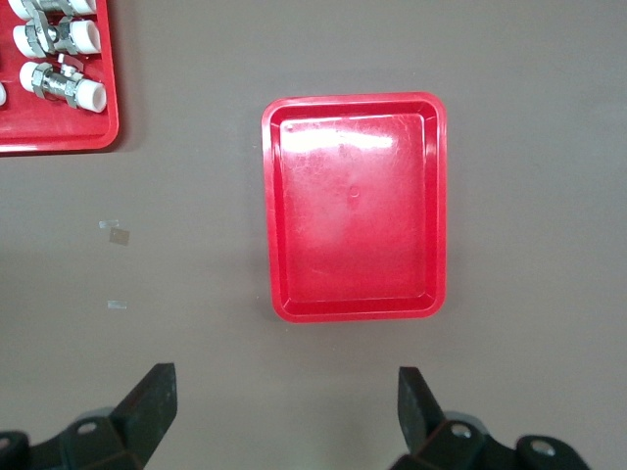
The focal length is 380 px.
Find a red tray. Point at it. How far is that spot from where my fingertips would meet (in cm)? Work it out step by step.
Where the fingertips would meet: at (290, 374), depth ≈ 16.4 cm
Red tray: at (354, 208), depth ≈ 58.6 cm
Ahead = object depth − fingertip depth = 58.6 − 16.4 = 42.2 cm
Right of the fingertips ≈ 7.0 cm
Down from the fingertips ≈ -10.4 cm
Distance = √(ahead² + right² + down²) = √(42.2² + 7.0² + (-10.4)²) = 44.0 cm
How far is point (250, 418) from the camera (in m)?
0.639
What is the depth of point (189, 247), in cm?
59.8
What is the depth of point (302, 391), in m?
0.631
